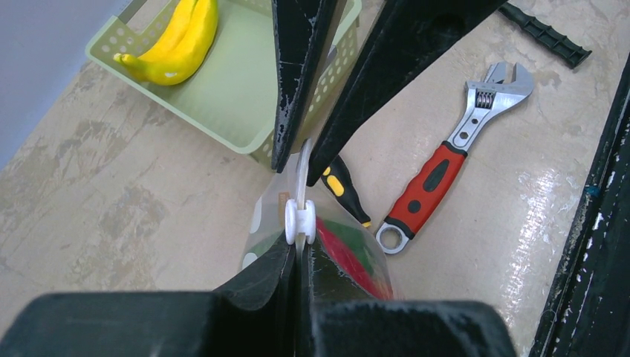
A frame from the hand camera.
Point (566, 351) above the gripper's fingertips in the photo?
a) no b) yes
a
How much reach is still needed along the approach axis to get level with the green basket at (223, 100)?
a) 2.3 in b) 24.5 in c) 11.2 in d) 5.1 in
c
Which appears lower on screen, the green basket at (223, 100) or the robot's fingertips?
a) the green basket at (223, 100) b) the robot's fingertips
b
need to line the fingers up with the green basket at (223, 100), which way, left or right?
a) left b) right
a
